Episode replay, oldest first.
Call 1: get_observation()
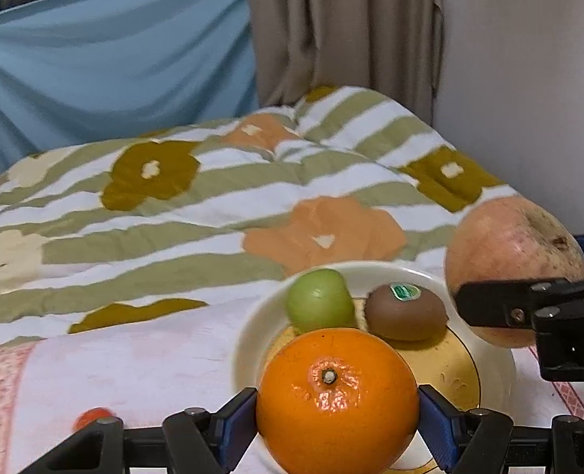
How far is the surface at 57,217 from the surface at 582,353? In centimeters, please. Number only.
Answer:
99.5
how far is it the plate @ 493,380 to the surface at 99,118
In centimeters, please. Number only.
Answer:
148.1
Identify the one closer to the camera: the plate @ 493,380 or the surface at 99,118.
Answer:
plate @ 493,380
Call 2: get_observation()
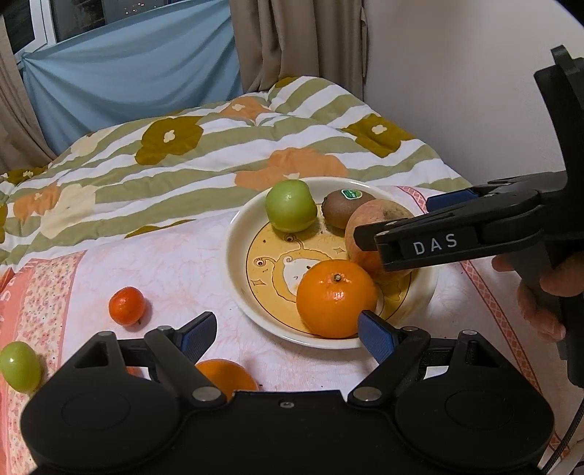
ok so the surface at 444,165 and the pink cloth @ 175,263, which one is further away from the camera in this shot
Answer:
surface at 444,165
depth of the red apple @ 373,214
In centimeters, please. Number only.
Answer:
21.0
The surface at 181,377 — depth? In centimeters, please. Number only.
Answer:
6.9
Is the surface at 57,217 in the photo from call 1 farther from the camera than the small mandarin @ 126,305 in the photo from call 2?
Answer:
yes
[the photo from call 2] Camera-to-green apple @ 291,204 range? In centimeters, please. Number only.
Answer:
25.7
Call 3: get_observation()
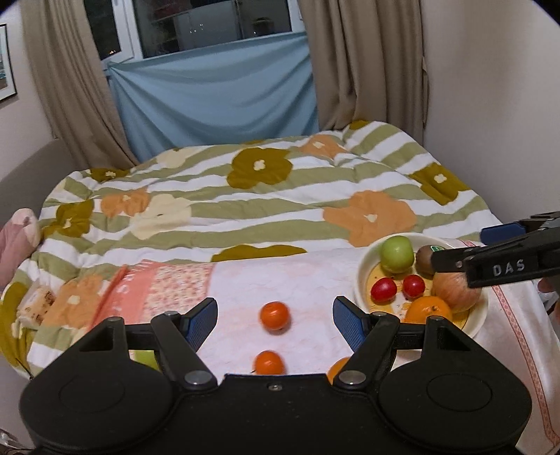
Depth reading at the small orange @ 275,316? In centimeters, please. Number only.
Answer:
30.8
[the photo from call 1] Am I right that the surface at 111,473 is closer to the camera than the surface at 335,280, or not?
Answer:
yes
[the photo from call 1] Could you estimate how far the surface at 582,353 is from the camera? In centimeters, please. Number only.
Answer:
8.2
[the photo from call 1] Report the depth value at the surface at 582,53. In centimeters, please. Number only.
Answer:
67.5
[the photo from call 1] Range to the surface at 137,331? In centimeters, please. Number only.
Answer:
33.4
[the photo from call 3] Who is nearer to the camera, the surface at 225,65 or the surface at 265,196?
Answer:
surface at 265,196
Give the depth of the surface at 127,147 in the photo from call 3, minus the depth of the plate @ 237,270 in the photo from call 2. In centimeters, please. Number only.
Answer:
104.8
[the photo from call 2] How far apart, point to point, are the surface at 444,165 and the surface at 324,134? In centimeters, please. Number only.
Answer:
35.7
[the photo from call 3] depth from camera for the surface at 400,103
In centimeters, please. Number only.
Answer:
116.7
